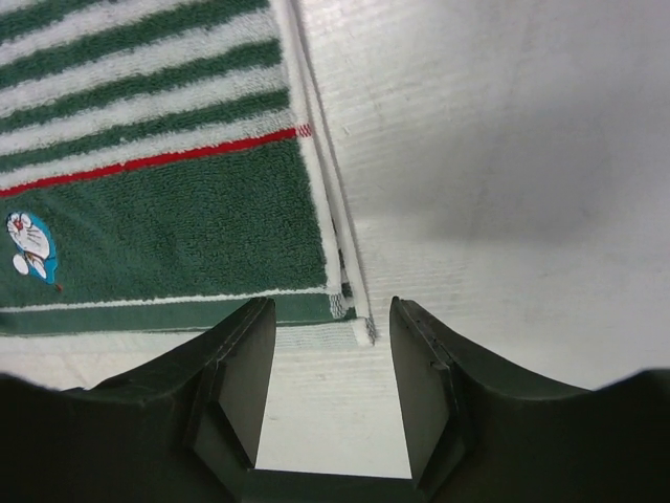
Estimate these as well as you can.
Operator: Less than 0.08 meters from the camera: is that where point column 542, row 245 is?
Robot: No
Operator: Please give distance of point column 140, row 284 from point column 542, row 245. Measure in m. Round it. Tell me briefly.
Robot: 0.20 meters
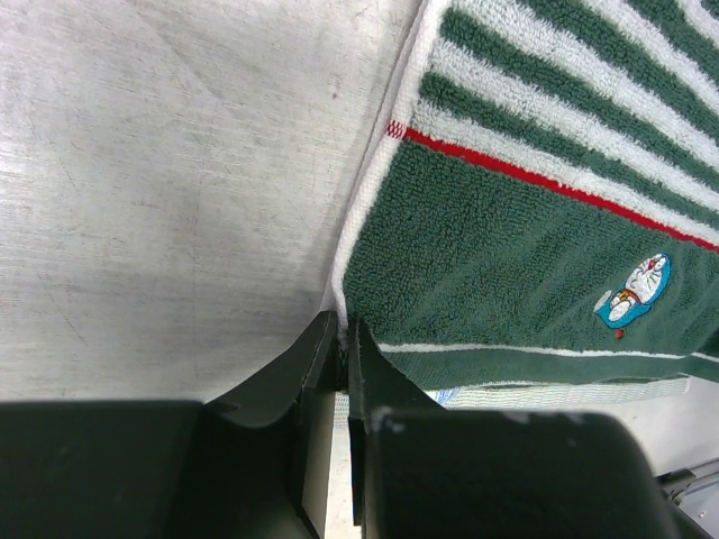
Operator: Less than 0.2 meters from the camera: is that where point column 45, row 215 is?
Robot: Yes
Operator: Please give distance of point column 97, row 153 from point column 584, row 83. Measure in m. Round it. Tell me briefly.
Robot: 0.15 meters
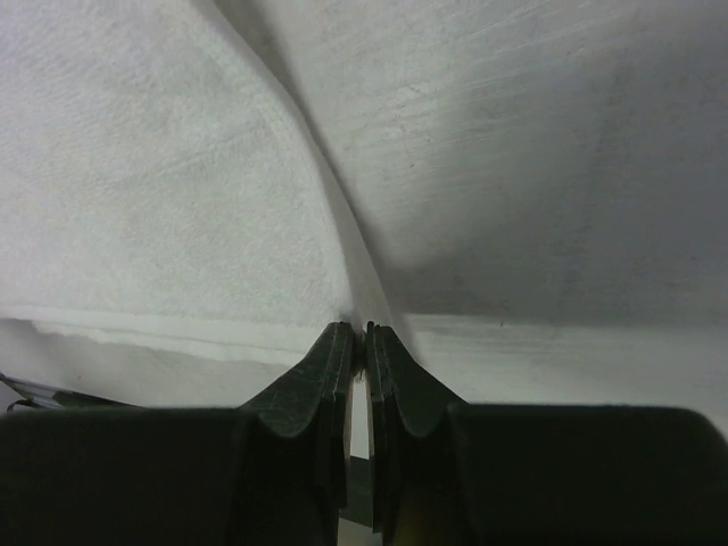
Operator: Less than 0.4 meters from the camera: is that where point column 196, row 182 is?
Robot: Yes
Operator: Please give distance of point column 196, row 182 from point column 530, row 372. Measure in m. Round it. Tell me briefly.
Robot: 0.13 meters
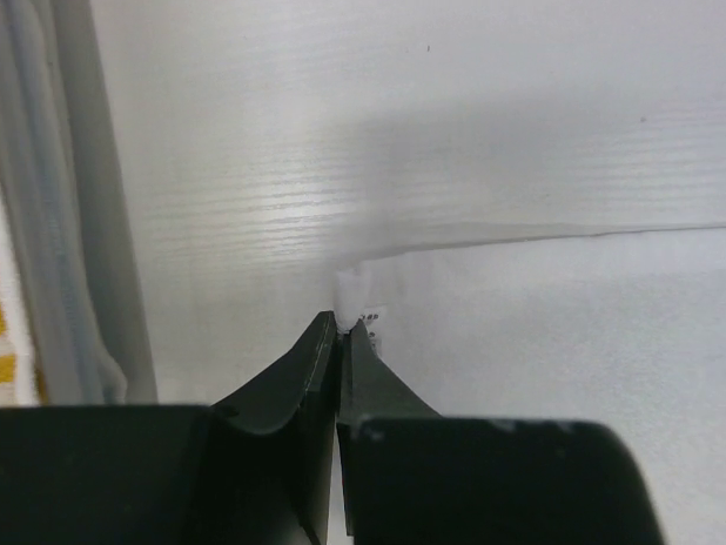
Operator: Less than 0.08 meters from the camera: is that where point column 582, row 398 is?
Robot: No
Operator: Please give distance of point column 8, row 345 from point column 544, row 173. Measure in m. Round it. Tell me briefly.
Robot: 0.19 meters
